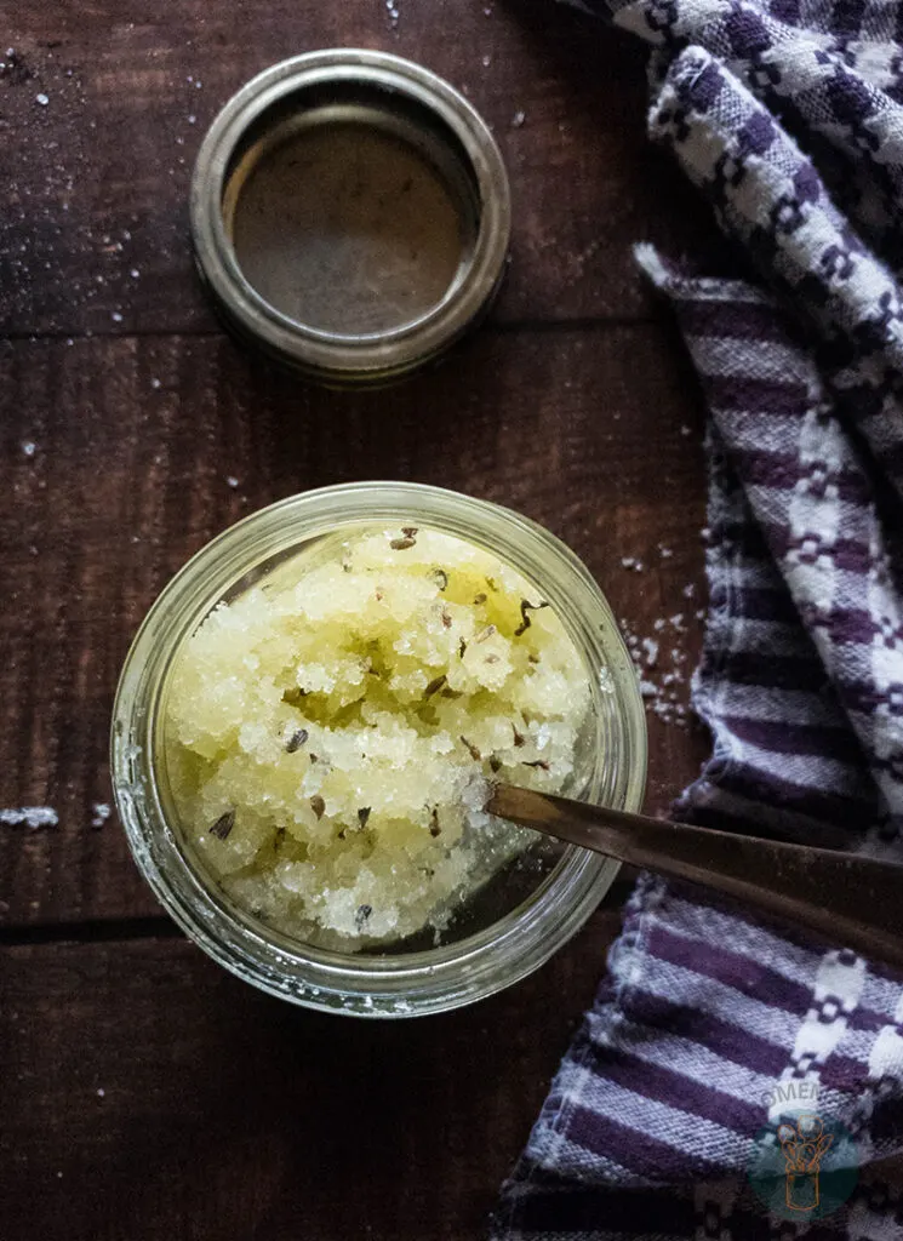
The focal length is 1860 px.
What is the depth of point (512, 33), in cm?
36.6
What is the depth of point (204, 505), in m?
0.359
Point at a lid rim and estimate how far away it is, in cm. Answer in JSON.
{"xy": [302, 333], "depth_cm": 35.0}
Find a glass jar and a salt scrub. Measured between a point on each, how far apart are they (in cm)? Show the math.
Glass jar: pixel (487, 933), depth ≈ 32.1 cm
Salt scrub: pixel (370, 731), depth ≈ 30.6 cm
Difference in the image plane ≈ 4.1 cm
Depth difference = 32.1 − 30.6 = 1.5 cm
Total distance = √(difference in the image plane² + depth difference²) = √(4.1² + 1.5²) = 4.4 cm
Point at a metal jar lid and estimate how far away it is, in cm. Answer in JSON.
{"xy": [350, 215], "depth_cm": 36.6}
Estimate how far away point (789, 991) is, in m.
0.356
